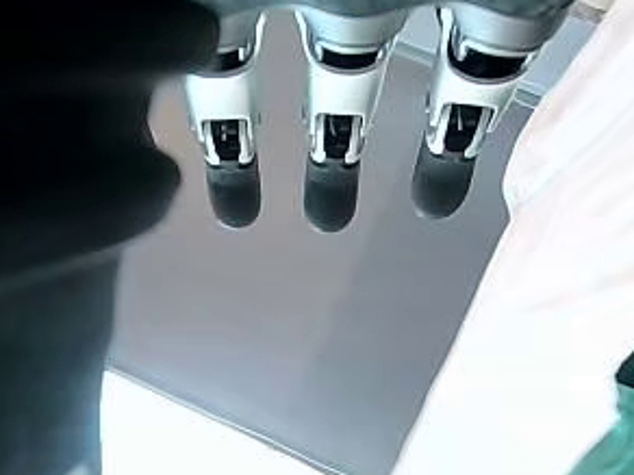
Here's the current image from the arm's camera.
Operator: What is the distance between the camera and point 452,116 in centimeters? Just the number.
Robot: 15
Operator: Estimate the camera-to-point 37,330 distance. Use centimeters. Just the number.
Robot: 5
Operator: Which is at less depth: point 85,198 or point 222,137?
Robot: point 85,198
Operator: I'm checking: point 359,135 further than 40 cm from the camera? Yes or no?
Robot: no
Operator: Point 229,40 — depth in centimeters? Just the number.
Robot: 13
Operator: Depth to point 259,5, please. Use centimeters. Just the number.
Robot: 8
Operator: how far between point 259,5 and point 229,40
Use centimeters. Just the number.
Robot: 5
